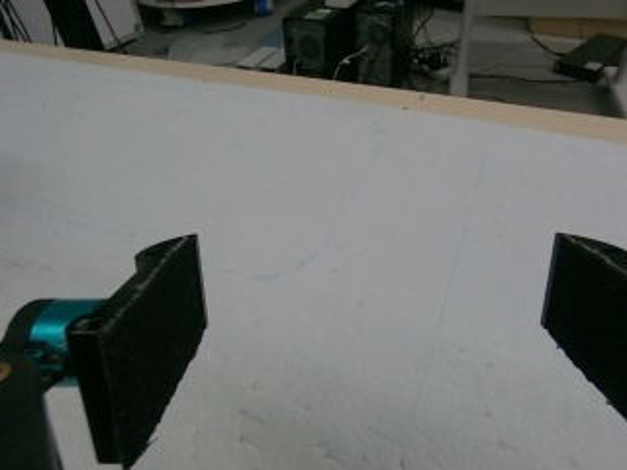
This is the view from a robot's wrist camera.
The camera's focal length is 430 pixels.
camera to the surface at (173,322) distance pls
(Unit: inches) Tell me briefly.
From the lens, the surface at (173,322) is about 3.3 in away.

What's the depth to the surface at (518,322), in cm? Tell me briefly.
Measured from the camera, the surface at (518,322) is 19.0 cm away.

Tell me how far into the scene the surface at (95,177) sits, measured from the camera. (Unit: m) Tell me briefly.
The surface at (95,177) has a depth from the camera of 0.304 m.

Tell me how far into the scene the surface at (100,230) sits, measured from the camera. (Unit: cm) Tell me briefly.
The distance between the lens and the surface at (100,230) is 26.1 cm.

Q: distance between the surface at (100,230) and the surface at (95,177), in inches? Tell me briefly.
The distance of the surface at (100,230) from the surface at (95,177) is about 2.5 in.

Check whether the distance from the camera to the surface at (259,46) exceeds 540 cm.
No.

